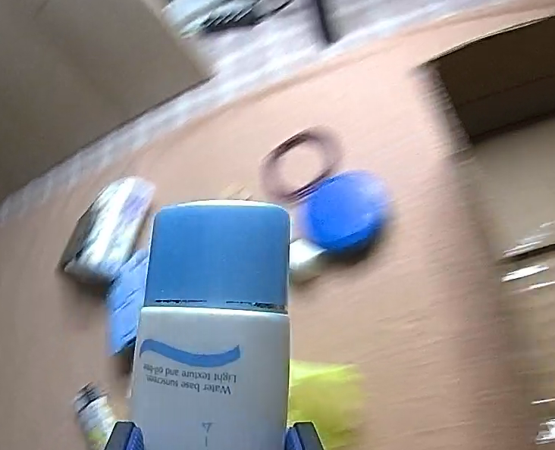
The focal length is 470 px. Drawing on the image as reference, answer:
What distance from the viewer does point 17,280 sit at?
42.7cm

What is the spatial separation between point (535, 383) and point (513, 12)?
0.255 m

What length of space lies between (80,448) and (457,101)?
32.9 cm

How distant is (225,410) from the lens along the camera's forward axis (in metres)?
0.106

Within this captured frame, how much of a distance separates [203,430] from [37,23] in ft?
1.326

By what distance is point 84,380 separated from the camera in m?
0.312

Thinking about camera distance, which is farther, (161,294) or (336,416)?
(336,416)

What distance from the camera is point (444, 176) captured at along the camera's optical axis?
254 mm

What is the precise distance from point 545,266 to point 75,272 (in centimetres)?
32.0

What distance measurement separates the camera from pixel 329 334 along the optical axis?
0.792 feet

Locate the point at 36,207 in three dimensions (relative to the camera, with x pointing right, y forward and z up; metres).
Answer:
(-0.267, 0.477, 0.028)

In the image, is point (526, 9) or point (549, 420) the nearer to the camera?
point (549, 420)

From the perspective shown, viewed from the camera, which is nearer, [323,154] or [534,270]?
[534,270]

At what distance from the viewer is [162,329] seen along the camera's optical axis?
117 millimetres

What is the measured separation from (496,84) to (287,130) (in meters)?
0.154

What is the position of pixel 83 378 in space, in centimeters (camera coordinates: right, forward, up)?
(-14.5, 31.4, -11.3)

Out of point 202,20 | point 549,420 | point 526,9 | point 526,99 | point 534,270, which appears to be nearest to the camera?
point 549,420

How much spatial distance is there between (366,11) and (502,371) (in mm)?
298

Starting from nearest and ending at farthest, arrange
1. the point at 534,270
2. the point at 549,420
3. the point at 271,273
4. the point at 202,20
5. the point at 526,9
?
the point at 271,273, the point at 549,420, the point at 534,270, the point at 526,9, the point at 202,20

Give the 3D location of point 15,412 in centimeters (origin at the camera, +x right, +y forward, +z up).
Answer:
(-22.9, 33.8, -15.9)

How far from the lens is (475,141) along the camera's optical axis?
0.810 ft

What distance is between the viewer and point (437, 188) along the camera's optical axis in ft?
0.827

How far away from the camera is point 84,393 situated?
293 mm
